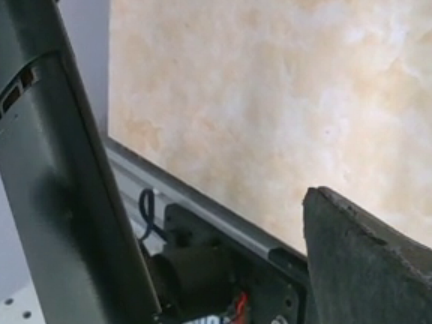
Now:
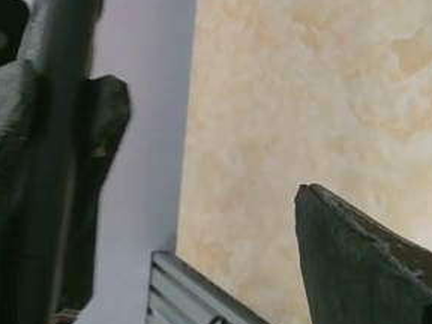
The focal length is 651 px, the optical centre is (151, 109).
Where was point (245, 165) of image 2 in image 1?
[167, 45]
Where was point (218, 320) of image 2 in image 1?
[148, 191]
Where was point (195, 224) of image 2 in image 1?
[124, 104]
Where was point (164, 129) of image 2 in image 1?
[88, 16]
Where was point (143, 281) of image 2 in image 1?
hidden
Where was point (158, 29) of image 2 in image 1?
out of view
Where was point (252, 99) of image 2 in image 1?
out of view
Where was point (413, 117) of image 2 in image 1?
out of view
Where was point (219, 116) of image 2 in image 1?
out of view
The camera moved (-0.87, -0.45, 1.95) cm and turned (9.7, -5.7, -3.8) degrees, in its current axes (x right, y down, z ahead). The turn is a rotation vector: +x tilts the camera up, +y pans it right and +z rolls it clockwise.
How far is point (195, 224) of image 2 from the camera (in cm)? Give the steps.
Same point in image 1: (124, 104)
Lens distortion: small
Without the rotation = (124, 104) rotated by (-9.7, 5.7, 3.8) degrees = (186, 216)
Parallax in x = 186 - 195 = -9 px, too small to triangulate
Depth ≈ 70.5 cm
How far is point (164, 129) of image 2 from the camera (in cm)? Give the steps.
Same point in image 1: (88, 16)
Lens distortion: small
Without the rotation = (88, 16) rotated by (-9.7, 5.7, 3.8) degrees = (156, 125)
Parallax in x = 156 - 164 = -8 px, too small to triangulate
Depth ≈ 78.9 cm
